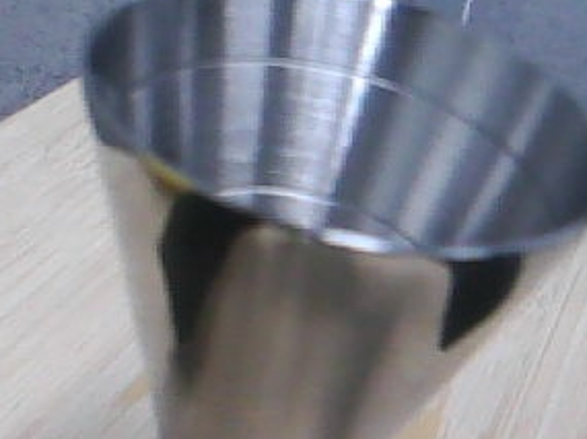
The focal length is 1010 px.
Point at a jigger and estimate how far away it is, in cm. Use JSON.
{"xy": [340, 176], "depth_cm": 11.1}
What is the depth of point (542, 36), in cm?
47.5
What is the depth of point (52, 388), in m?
0.215
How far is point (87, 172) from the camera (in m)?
0.281
